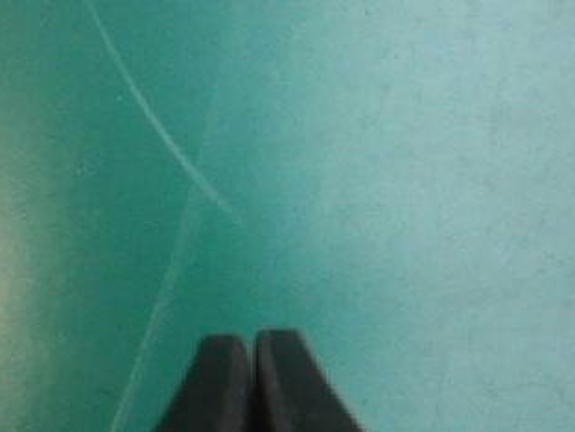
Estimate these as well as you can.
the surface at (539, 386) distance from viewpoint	26.2 cm
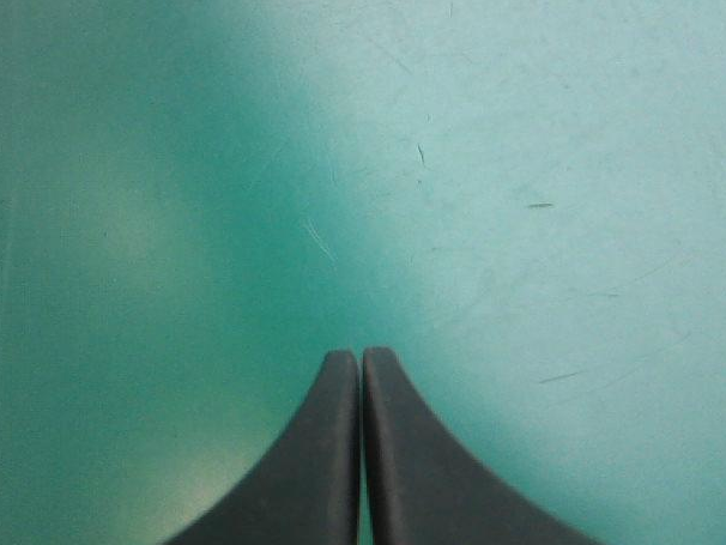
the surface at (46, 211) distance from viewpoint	25.5 cm
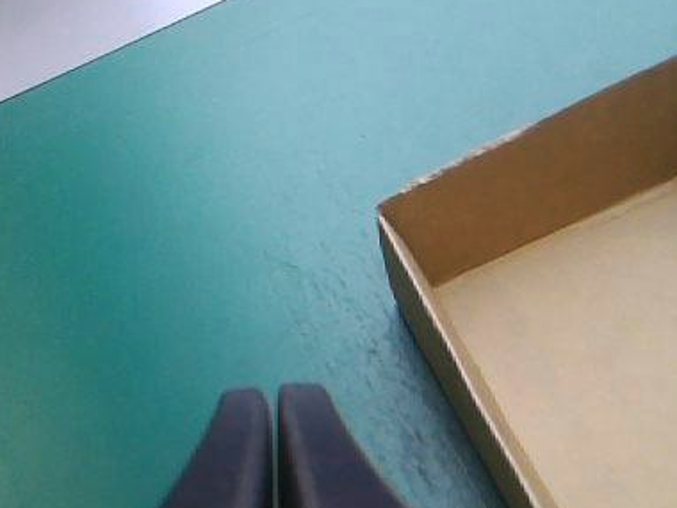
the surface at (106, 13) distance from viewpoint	176.0 cm
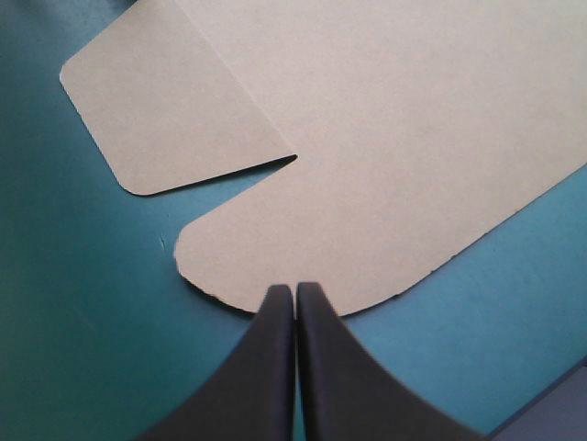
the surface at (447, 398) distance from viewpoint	21.1 cm
